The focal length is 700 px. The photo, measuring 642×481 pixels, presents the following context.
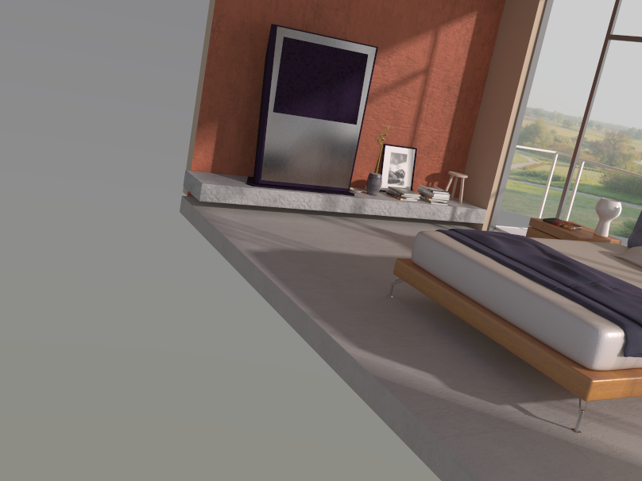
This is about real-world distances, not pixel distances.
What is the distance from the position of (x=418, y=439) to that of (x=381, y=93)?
5197mm

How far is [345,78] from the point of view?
7.26 m

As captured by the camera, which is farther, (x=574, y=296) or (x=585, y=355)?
(x=574, y=296)

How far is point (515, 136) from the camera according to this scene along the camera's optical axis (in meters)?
8.23

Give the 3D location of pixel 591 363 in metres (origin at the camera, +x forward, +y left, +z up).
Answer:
(3.73, -1.45, -0.66)

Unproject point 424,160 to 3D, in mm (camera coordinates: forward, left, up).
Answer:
(8517, -1258, 969)

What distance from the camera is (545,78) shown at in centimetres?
2377

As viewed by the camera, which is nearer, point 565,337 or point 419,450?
point 419,450

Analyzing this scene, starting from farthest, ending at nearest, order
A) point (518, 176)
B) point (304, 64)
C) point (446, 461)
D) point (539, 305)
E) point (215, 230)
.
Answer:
point (518, 176) → point (304, 64) → point (215, 230) → point (539, 305) → point (446, 461)

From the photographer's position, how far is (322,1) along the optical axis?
289 inches

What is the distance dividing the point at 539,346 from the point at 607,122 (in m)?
21.8

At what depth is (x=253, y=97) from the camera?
24.1 feet

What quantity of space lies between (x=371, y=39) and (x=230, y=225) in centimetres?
276

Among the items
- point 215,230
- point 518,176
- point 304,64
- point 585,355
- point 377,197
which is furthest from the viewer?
point 518,176

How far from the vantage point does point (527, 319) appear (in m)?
4.12

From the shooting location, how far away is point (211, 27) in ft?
22.7

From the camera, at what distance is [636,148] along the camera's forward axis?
2355 centimetres

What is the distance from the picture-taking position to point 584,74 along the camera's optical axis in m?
23.4

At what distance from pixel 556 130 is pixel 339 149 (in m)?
18.6

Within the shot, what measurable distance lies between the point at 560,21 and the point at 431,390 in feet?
73.2

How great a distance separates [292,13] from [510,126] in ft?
9.37

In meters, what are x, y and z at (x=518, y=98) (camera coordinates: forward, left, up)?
(8.12, -2.29, 1.65)

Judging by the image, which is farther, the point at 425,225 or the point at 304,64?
the point at 425,225
